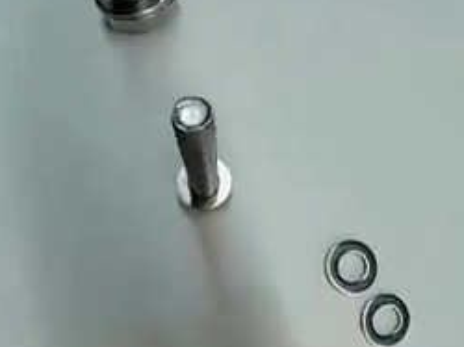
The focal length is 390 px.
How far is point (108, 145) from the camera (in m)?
0.145
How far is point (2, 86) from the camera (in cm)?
15.3
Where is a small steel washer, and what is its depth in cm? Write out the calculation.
Pixel: (349, 245)
Endpoints: (350, 240), (350, 294)
Apparent size = 294 − 240 = 54 px
True size ≈ 1.9 cm
Distance from the camera = focal length × true size ÷ apparent size = 390 × 1.9 ÷ 54 = 13.7 cm
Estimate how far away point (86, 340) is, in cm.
13.2
